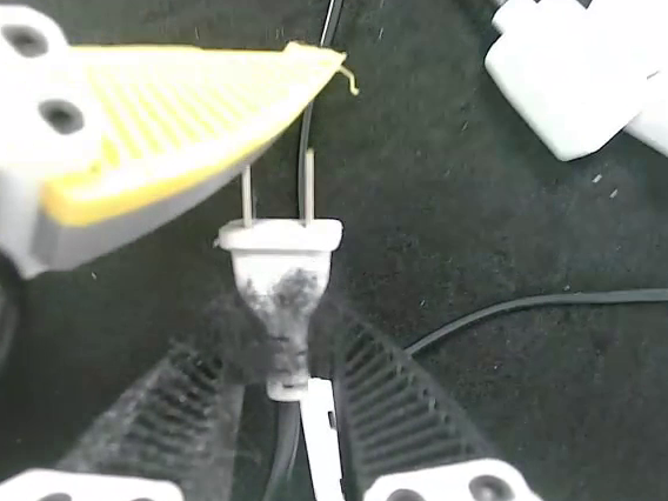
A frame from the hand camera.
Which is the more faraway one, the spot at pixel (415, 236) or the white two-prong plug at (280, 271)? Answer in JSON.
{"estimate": "spot at pixel (415, 236)"}
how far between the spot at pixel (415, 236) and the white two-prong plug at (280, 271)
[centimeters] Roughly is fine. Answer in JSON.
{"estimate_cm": 9}
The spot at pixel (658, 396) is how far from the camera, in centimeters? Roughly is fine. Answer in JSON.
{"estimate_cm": 21}
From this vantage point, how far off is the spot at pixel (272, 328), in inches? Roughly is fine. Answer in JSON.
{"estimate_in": 5}
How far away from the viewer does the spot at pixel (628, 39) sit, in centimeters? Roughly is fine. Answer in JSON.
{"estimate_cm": 18}
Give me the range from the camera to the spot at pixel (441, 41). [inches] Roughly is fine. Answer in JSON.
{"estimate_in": 8}
